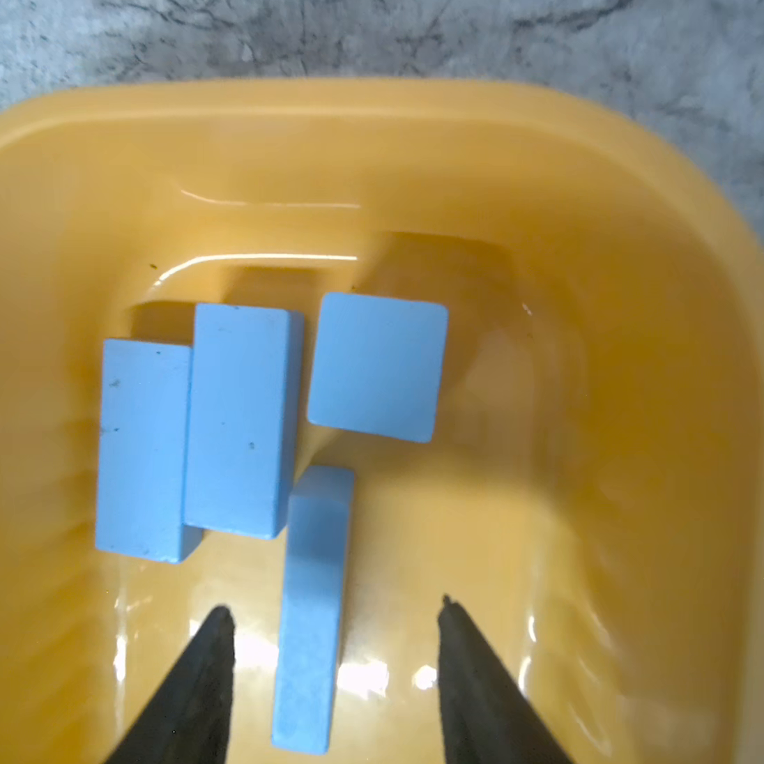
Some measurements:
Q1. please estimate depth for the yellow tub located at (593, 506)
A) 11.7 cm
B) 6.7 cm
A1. A

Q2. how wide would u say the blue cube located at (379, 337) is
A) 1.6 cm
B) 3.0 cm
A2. B

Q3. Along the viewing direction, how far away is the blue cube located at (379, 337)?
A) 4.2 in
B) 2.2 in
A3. A

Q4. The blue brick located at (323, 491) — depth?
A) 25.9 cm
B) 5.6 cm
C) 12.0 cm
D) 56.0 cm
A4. C

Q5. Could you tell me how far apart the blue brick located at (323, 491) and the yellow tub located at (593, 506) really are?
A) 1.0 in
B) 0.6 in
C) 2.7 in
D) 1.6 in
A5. C

